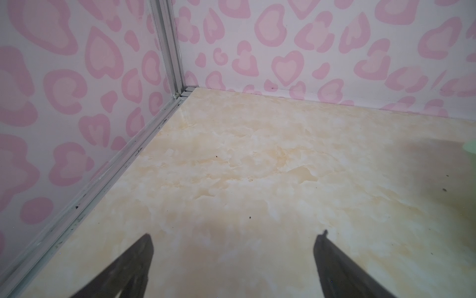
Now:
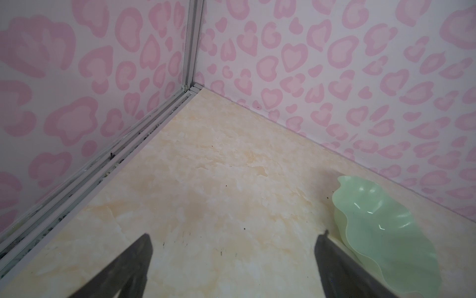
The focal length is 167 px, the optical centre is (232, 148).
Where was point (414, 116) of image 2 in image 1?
out of view
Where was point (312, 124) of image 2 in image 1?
[359, 84]
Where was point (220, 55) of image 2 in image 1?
[205, 38]
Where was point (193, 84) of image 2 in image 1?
[185, 89]
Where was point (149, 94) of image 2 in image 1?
[124, 113]
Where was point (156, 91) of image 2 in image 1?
[135, 107]
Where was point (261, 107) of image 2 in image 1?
[277, 87]
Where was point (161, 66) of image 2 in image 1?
[130, 72]
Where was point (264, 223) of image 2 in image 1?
hidden
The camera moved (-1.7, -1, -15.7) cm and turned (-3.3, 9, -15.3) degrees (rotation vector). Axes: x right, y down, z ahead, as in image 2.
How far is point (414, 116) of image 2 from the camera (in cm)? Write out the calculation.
Match in image 1: out of view, so can't triangulate
Depth by eye ~ 47.5 cm
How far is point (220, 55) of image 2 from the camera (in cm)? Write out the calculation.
Match in image 1: (205, 38)
Lens distortion: small, but non-square pixels can throw off triangulation
Depth by eye ~ 53.6 cm
